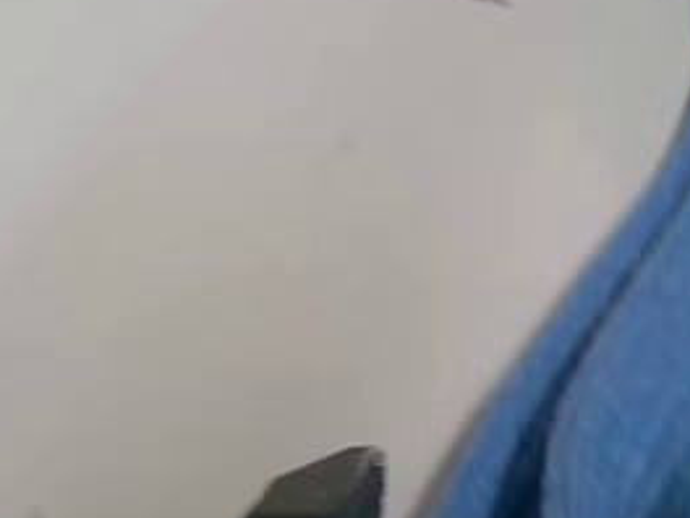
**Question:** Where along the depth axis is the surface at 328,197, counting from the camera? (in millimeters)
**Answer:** It's about 143 mm away.

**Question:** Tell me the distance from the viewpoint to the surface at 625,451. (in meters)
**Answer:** About 0.110 m.

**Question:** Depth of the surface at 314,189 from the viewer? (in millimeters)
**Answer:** That's 143 mm.

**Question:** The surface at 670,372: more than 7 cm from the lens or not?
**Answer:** yes

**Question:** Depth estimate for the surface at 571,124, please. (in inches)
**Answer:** 6.2 in.

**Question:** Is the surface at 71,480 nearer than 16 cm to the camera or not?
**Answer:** yes

